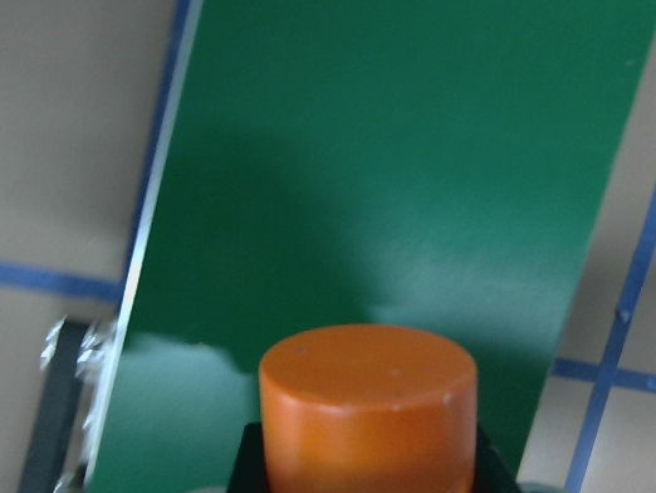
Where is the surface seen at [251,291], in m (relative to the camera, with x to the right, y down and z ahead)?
(-0.024, 0.014, 0.186)

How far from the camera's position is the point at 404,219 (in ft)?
0.62

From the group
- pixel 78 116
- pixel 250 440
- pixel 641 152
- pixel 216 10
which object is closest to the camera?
pixel 250 440

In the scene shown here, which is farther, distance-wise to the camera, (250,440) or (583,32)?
(583,32)

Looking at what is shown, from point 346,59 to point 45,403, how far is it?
6.33 inches

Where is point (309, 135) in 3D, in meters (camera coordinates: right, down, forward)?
(-0.006, -0.035, 0.181)

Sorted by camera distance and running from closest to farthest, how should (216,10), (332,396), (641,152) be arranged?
1. (332,396)
2. (216,10)
3. (641,152)

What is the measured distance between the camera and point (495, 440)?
20.8 cm

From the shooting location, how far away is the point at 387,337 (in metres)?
0.14

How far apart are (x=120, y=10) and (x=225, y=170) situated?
0.11 metres

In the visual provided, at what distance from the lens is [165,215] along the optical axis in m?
0.18

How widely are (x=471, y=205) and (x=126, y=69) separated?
0.15 metres

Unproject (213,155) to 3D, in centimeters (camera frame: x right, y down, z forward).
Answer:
(-3.5, -2.8, 17.7)

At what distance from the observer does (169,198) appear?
17.7 centimetres

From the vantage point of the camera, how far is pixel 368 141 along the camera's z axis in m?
0.18

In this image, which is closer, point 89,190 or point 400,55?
point 400,55

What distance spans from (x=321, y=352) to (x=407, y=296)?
0.234 feet

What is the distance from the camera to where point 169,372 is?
18.6 cm

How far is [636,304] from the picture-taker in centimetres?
30.1

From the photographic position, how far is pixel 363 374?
11.8 centimetres

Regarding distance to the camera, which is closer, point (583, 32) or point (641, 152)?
point (583, 32)

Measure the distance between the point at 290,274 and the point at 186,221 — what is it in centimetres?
3.7
